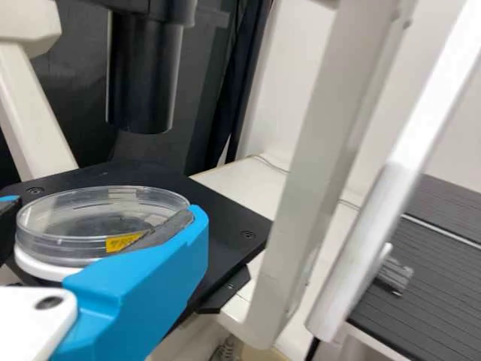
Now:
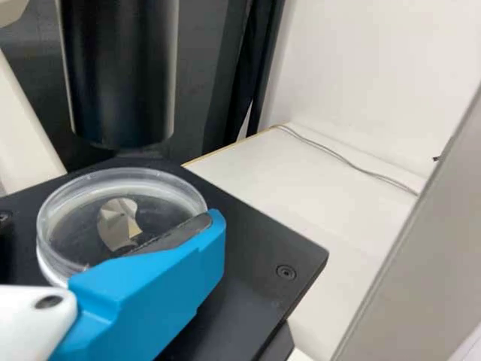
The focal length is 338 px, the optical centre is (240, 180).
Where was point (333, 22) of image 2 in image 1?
[300, 67]
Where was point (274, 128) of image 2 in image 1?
[250, 158]
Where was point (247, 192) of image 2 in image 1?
hidden
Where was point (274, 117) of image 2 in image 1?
[251, 147]
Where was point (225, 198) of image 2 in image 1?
[204, 190]
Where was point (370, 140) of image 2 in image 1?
hidden
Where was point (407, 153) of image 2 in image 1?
[366, 179]
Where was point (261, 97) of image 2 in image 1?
[239, 130]
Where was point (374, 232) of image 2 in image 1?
[334, 243]
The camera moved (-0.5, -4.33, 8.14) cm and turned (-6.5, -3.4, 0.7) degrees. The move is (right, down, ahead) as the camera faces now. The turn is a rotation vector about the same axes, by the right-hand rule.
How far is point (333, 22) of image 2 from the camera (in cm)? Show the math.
Match in image 1: (300, 67)
Lens distortion: small
Corrected for the turn = (300, 67) rotated by (6.5, 3.4, -0.7) degrees = (323, 20)
Shift in x = 323 - 333 = -10 px
Pixels from centre = 323 - 240 = 83 px
Depth = (focal length * move right - pixels from centre * move ahead) / shift = (338 * (-0.5) - 83 * 8.14) / (-10) = (-169 - 675.62) / (-10) = -844.62 / (-10) = 84.5 cm
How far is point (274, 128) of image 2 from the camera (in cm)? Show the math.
Match in image 1: (250, 158)
Lens distortion: small
Corrected for the turn = (250, 158) rotated by (6.5, 3.4, -0.7) degrees = (270, 119)
Shift in y = 119 - 128 = -9 px, too small to triangulate
Depth ≈ 91.4 cm
